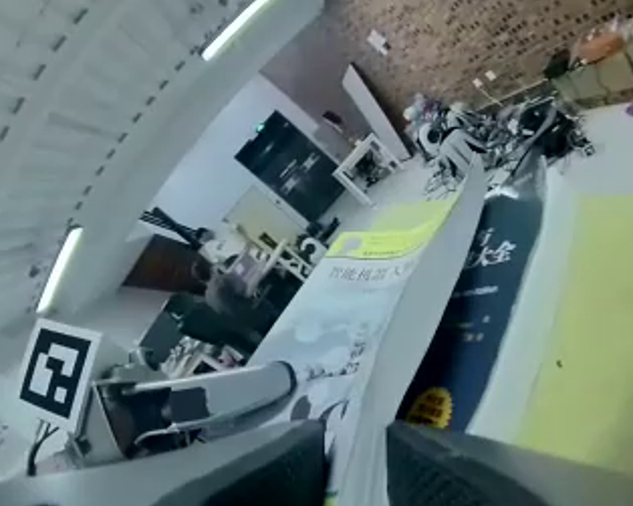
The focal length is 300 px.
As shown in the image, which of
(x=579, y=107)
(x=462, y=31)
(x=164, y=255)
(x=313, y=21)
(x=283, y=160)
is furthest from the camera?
(x=283, y=160)

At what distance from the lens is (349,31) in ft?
12.088

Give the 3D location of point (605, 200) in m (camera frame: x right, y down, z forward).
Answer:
(0.213, -0.044, 0.170)

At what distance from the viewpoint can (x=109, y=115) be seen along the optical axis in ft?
9.110

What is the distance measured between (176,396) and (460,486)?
0.533 ft

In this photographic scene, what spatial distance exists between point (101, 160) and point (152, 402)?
397.9cm

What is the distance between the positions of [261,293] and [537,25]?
2.993 meters

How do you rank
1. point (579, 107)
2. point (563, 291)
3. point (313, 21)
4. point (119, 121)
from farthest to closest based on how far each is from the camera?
point (313, 21) → point (119, 121) → point (579, 107) → point (563, 291)

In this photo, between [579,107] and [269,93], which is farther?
[269,93]

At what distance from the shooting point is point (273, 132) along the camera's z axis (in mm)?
5700

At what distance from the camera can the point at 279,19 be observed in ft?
11.518

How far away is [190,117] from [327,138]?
9.348 ft

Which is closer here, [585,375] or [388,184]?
[585,375]

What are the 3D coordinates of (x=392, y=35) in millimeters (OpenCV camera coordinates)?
(821, -2584, 3153)

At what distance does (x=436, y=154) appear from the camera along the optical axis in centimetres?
336.4

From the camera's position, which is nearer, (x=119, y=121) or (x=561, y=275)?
(x=561, y=275)

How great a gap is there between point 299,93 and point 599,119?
564.8 centimetres

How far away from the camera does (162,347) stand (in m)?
3.137

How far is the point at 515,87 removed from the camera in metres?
2.330

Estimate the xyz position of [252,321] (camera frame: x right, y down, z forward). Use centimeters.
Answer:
(-46.6, 49.2, 217.9)

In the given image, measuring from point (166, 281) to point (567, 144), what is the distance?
5.544 meters

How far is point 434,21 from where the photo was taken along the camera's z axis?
2493mm

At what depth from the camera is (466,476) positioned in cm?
6.3
